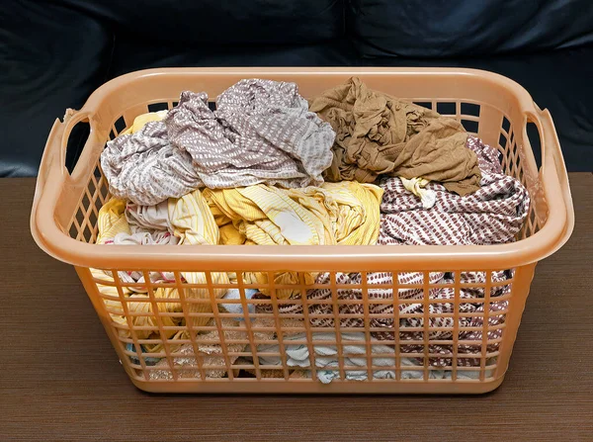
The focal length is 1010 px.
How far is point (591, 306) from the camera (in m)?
1.233
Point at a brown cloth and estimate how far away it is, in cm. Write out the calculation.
Position in the image: (394, 138)
Edge pixels: (309, 109), (479, 172)
Span in pixels = √((479 − 309)² + (172 − 109)²) = 181 px
True span ≈ 22.0 cm
Depth = focal length × true span / span in pixels = 1010 × 22.0 / 181 = 122.8 cm
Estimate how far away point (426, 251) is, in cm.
98.8
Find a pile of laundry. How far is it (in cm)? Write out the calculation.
Position in the image: (305, 203)
Edge pixels: (101, 209), (516, 232)
Span in pixels = √((516 − 101)² + (232 − 209)²) = 416 px
True span ≈ 48.4 cm
Depth = focal length × true span / span in pixels = 1010 × 48.4 / 416 = 117.5 cm
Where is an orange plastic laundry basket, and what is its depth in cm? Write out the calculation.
Position in the image: (240, 341)
Edge pixels: (50, 254), (572, 226)
Span in pixels = √((572 − 50)² + (254 − 226)²) = 523 px
True span ≈ 58.1 cm
Depth = focal length × true span / span in pixels = 1010 × 58.1 / 523 = 112.2 cm
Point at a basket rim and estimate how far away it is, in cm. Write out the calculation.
Position in the image: (303, 253)
Edge pixels: (35, 210), (568, 202)
Span in pixels = √((568 − 35)² + (210 − 202)²) = 533 px
True span ≈ 52.8 cm
Depth = focal length × true span / span in pixels = 1010 × 52.8 / 533 = 100.1 cm
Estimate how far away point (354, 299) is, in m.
1.083
